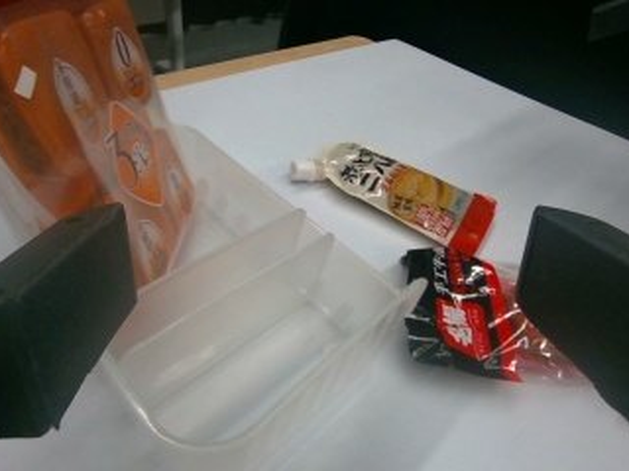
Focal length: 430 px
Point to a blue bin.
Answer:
I don't see a blue bin.
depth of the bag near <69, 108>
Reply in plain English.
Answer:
6.6 inches from the camera.
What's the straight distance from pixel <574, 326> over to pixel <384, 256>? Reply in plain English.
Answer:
Approximately 9.8 inches.
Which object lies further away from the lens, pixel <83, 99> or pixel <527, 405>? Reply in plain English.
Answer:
That's pixel <527, 405>.
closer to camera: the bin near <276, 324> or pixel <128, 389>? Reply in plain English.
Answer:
Pixel <128, 389> is closest.
